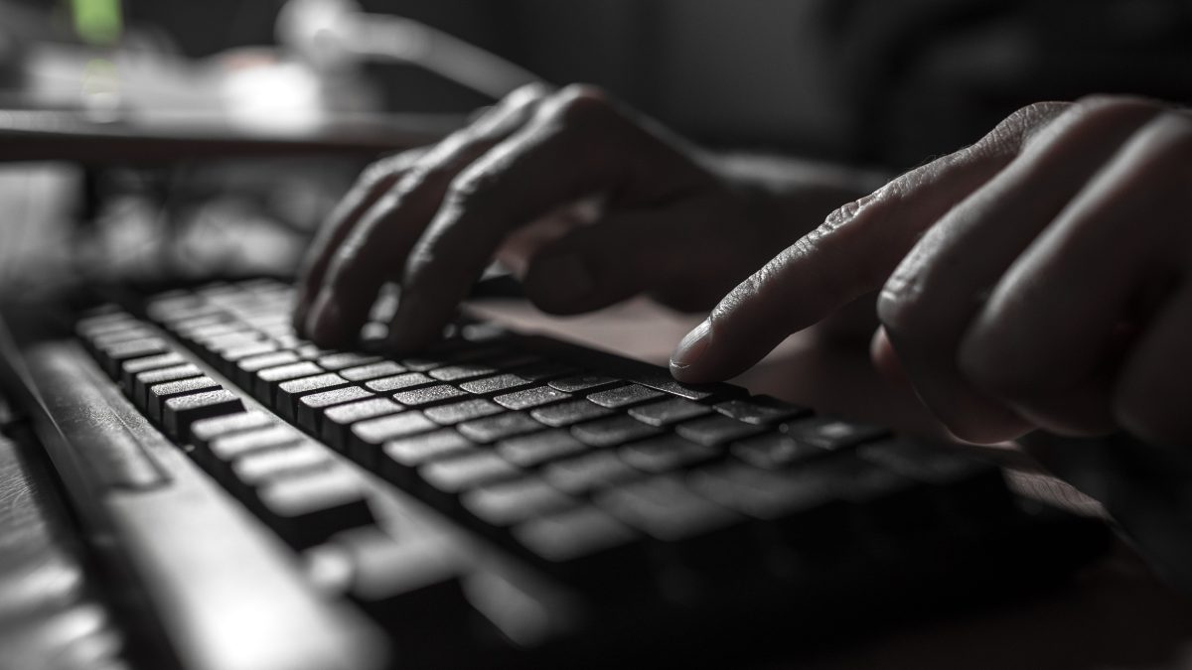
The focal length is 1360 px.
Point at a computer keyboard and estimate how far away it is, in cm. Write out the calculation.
Position in the image: (562, 487)
Endpoints: (83, 344), (1092, 552)
Size in the image = √((1092 - 83)² + (552 - 344)²) = 1030 px
Actual size ≈ 25.0 cm
Depth = focal length × actual size / size in the image = 1360 × 25.0 / 1030 = 33.0 cm
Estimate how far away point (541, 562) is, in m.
0.299
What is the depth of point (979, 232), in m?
0.386
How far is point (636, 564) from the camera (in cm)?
30.0
